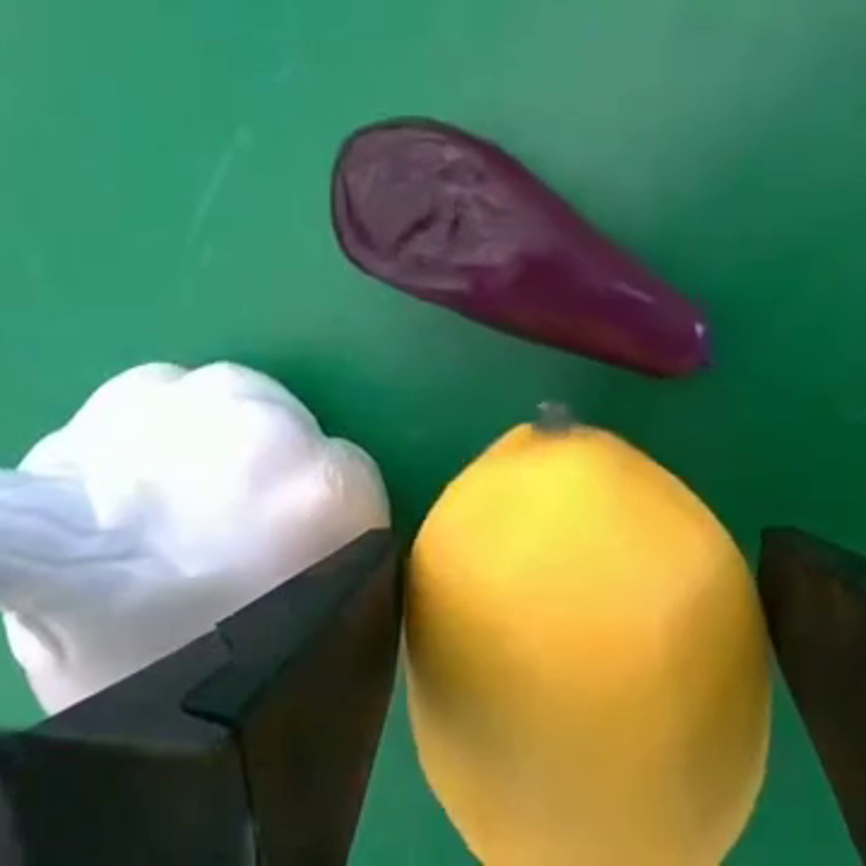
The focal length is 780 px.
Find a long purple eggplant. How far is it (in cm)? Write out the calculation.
Pixel: (458, 229)
Endpoints: (334, 172), (703, 319)
Size in pixels = √((703 − 334)² + (319 − 172)²) = 397 px
Actual size ≈ 5.5 cm
Depth = focal length × actual size / size in pixels = 780 × 5.5 / 397 = 10.8 cm
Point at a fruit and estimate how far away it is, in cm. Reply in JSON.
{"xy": [585, 617], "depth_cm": 9.1}
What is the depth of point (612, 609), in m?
0.091
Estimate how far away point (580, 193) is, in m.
0.120
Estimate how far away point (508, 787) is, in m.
0.095
